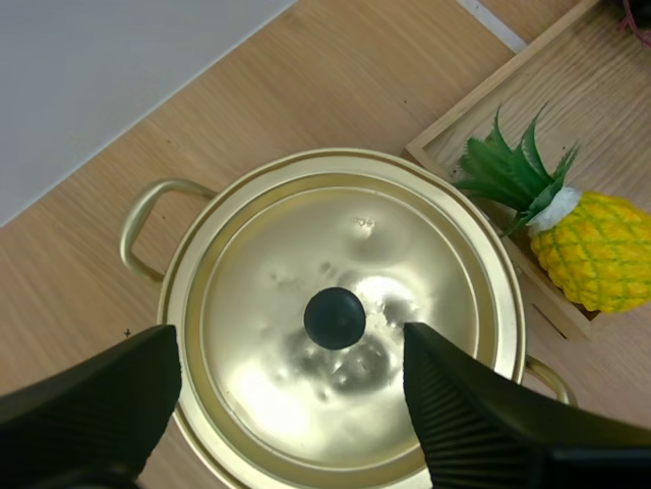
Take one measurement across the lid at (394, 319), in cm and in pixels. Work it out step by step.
Actual span ≈ 17.0 cm
Endpoints: (159, 319), (522, 319)
Apparent span = 522 - 159 = 363 px
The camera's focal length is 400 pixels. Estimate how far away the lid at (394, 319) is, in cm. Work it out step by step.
Depth = focal length * actual span / apparent span = 400 * 17.0 / 363 = 18.7 cm
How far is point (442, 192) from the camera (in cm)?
19.7
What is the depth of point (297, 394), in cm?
18.1
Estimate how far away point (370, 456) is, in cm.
17.7
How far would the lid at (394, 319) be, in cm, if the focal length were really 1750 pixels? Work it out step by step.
Depth = focal length * actual span / apparent span = 1750 * 17.0 / 363 = 82.0 cm
